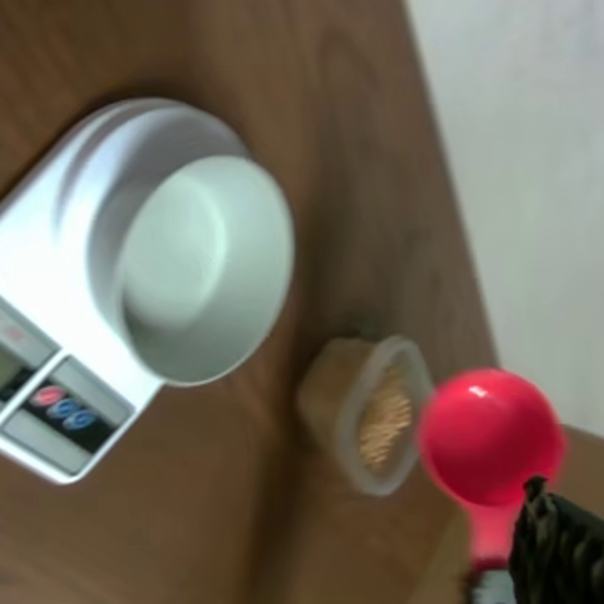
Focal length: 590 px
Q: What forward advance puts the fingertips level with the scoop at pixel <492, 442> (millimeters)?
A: around 154 mm
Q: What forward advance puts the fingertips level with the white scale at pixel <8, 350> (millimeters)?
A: around 192 mm
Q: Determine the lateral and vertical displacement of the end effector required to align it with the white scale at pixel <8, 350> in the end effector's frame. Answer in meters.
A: left: 0.122 m and down: 0.077 m
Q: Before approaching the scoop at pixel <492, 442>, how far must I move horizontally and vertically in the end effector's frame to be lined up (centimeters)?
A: right: 11.6 cm and down: 10.5 cm
